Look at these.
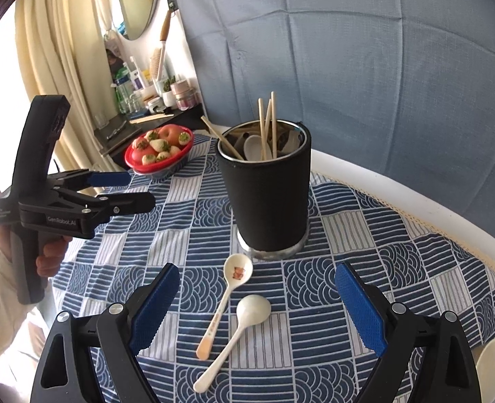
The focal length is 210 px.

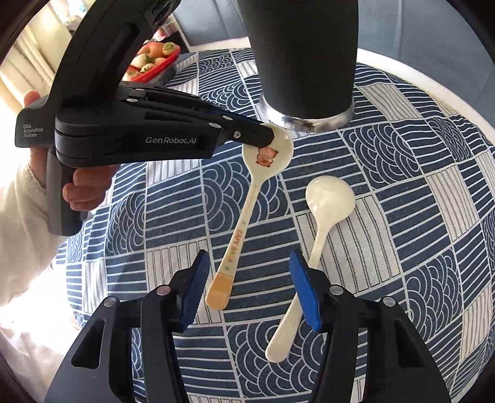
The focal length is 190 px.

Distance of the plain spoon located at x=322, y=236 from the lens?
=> approx. 13 cm
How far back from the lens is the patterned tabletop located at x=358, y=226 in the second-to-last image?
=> approx. 31 cm
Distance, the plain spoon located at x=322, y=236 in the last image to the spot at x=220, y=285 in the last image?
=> approx. 8 cm
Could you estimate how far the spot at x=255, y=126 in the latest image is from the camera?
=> approx. 14 cm
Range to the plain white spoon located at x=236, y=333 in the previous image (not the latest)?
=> approx. 22 cm
